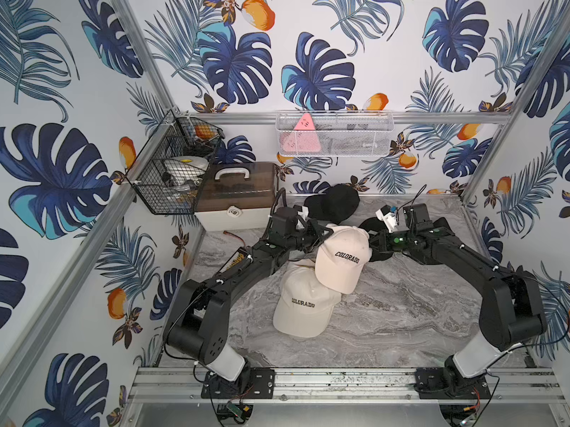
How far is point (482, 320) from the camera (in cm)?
50.8
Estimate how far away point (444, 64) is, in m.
0.828
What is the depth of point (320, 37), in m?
0.774
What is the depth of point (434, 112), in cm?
95.2
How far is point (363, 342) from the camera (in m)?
0.838
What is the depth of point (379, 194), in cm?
128.5
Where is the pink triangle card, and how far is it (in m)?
(303, 138), 0.905 m
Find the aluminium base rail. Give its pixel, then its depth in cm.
(147, 385), 77.9 cm
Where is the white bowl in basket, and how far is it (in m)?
(190, 171), 0.818 m
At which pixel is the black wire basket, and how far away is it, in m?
(170, 178), 0.854 m
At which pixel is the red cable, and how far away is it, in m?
(225, 232), 1.105 m
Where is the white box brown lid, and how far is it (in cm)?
(231, 192), 112.6 cm
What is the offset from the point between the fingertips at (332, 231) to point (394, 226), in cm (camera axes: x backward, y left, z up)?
3.3, -19.1, 1.6
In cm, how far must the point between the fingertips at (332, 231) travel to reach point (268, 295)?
32.8
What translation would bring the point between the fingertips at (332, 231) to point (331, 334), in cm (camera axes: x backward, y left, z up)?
0.0, 0.5, -33.2
